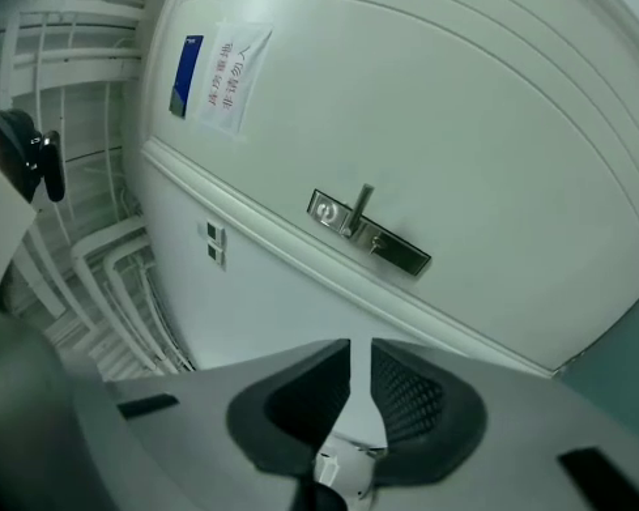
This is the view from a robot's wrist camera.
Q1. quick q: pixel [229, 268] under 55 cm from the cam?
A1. No

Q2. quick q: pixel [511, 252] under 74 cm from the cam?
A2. Yes

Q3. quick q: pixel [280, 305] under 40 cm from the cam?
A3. No

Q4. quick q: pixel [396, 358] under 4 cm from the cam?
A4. No

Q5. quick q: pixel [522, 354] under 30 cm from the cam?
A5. No

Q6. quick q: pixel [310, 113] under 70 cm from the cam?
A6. Yes

